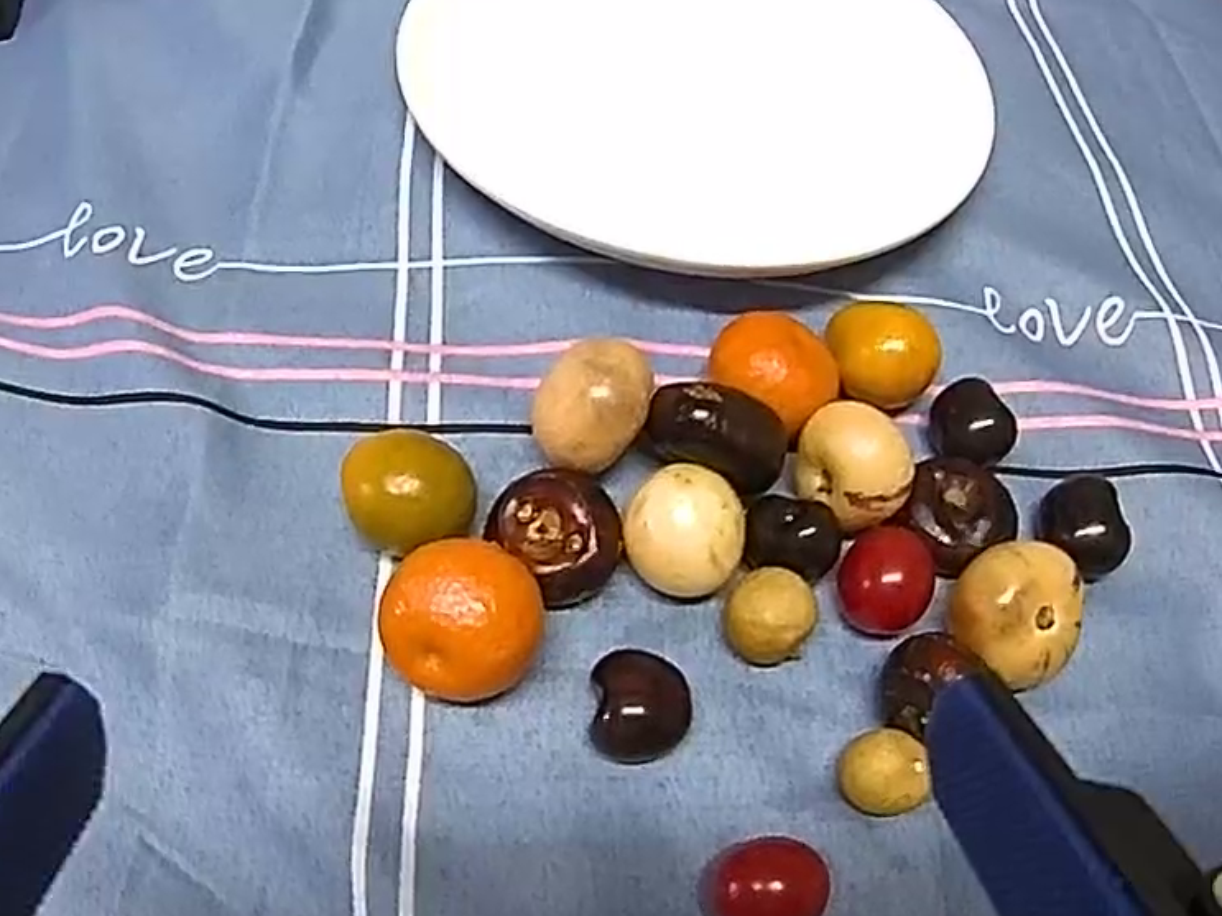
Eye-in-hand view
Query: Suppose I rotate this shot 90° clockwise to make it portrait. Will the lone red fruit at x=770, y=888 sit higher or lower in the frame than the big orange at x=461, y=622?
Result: Lower.
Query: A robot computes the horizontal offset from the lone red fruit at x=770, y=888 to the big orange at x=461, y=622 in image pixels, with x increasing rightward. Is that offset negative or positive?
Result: Negative.
